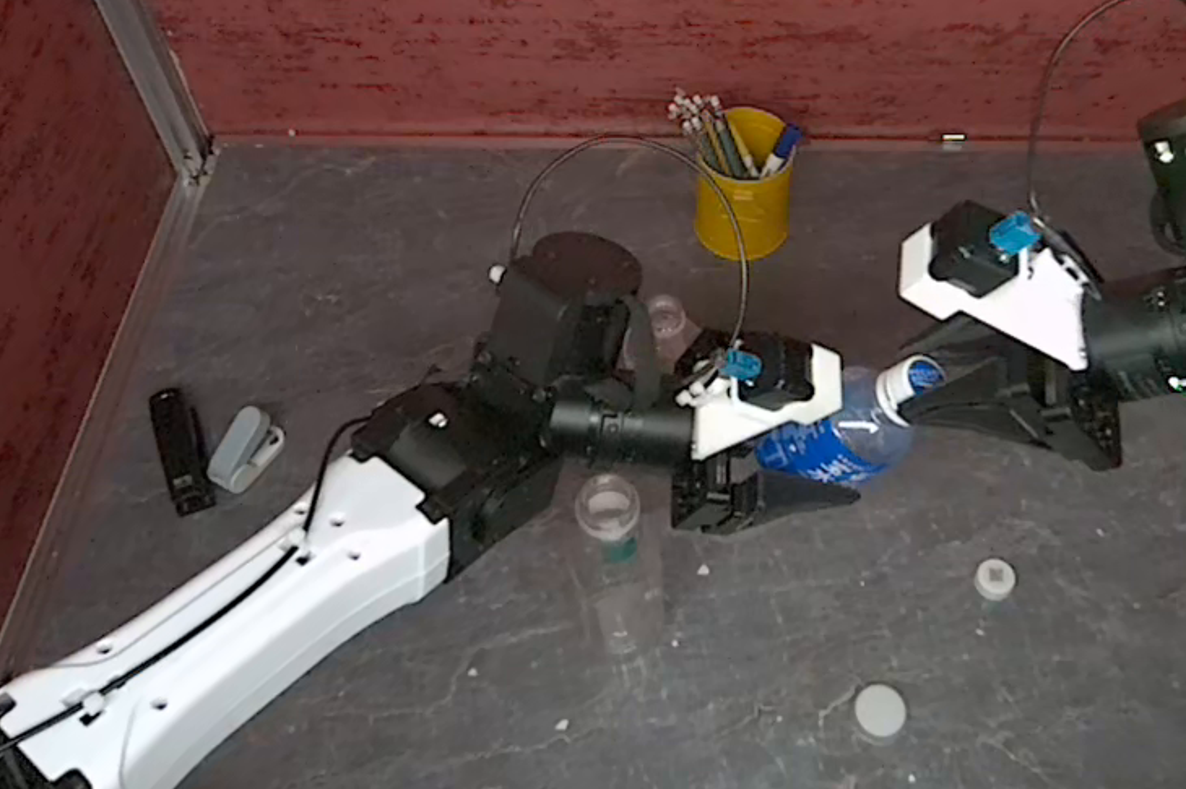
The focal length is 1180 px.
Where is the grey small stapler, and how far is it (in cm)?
(252, 445), 97.1 cm
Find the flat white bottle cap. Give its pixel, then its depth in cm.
(881, 710), 86.7 cm
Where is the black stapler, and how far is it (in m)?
(181, 440), 0.971 m
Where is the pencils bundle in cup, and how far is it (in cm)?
(709, 125), 101.6 cm
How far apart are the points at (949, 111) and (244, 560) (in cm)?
91.7
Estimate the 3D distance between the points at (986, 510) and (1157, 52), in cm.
50.9
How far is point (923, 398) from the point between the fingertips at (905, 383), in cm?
3.0
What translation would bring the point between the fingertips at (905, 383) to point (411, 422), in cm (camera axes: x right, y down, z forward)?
-24.7, 1.3, -5.1
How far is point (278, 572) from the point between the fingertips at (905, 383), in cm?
31.8
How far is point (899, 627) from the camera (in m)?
0.912
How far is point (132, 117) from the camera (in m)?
1.176
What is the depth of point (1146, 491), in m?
0.988
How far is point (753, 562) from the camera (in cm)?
94.4
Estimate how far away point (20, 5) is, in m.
0.967
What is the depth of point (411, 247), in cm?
115.1
